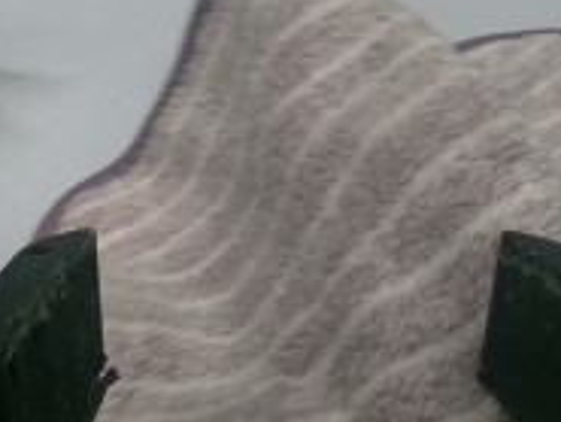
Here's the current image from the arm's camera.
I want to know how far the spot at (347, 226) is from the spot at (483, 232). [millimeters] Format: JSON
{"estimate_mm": 28}
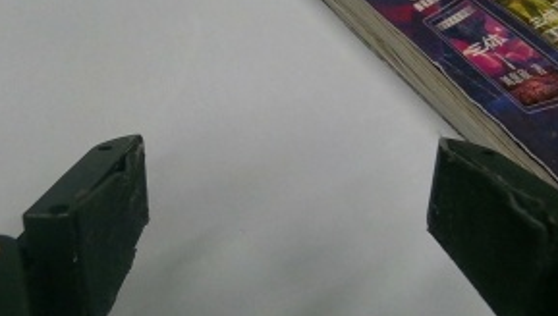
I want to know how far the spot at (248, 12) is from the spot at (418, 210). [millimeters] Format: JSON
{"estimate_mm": 105}
